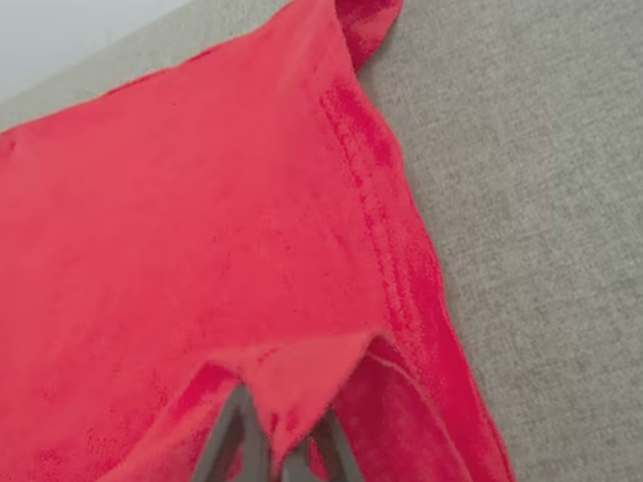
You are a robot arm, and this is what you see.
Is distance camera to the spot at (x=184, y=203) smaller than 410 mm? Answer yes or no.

Yes.

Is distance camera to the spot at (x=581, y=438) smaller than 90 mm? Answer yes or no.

No.

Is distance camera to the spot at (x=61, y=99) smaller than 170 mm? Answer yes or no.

No.

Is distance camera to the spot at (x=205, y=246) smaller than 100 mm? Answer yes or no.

No.

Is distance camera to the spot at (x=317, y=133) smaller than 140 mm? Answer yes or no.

No.

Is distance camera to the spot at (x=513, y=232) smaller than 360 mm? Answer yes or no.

Yes.

